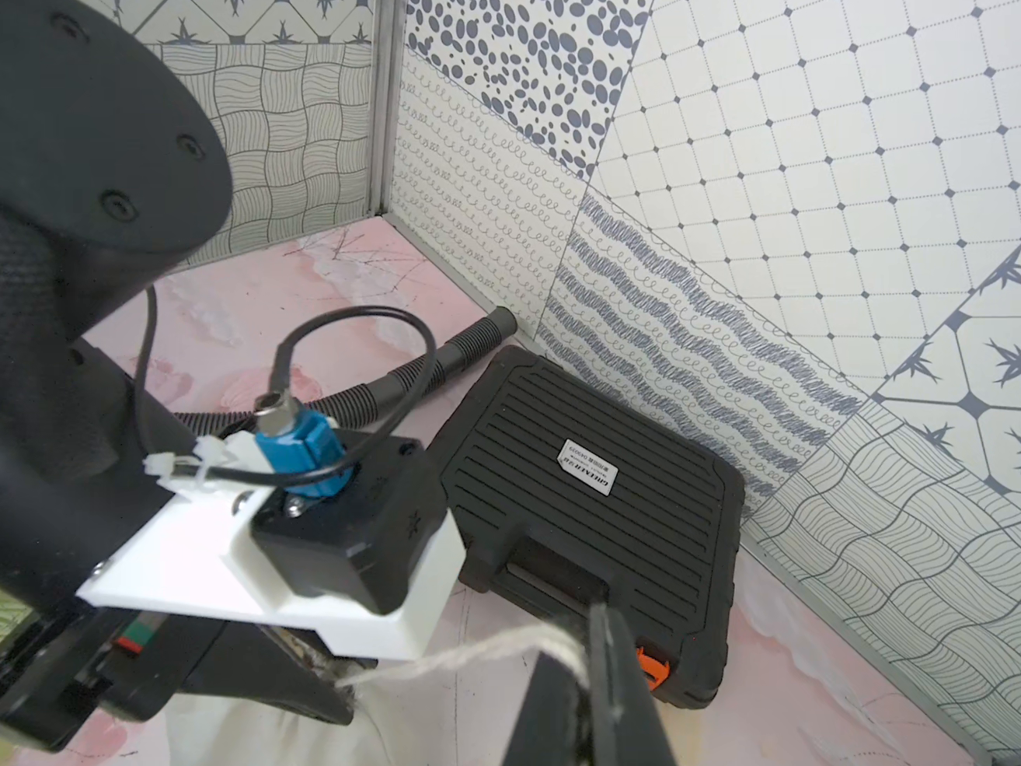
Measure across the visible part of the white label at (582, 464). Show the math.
Actual span ≈ 7.1 cm
Endpoints: (560, 451), (613, 482)
Span in pixels = √((613 − 560)² + (482 − 451)²) = 61 px
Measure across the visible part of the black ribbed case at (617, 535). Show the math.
Actual span ≈ 36.1 cm
Endpoints: (440, 431), (731, 602)
Span in pixels = √((731 − 440)² + (602 − 431)²) = 338 px
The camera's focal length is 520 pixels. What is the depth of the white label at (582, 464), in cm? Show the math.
Distance = focal length × actual span / span in pixels = 520 × 7.1 / 61 = 60.5 cm
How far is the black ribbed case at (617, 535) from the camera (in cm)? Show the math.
Distance = focal length × actual span / span in pixels = 520 × 36.1 / 338 = 55.5 cm
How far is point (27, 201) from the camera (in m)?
0.091
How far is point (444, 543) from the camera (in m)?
0.141
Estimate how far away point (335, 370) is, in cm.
68.0
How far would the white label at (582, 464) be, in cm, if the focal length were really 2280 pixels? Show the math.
Distance = focal length × actual span / span in pixels = 2280 × 7.1 / 61 = 265.4 cm
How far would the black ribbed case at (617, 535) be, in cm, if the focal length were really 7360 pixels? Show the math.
Distance = focal length × actual span / span in pixels = 7360 × 36.1 / 338 = 786.1 cm
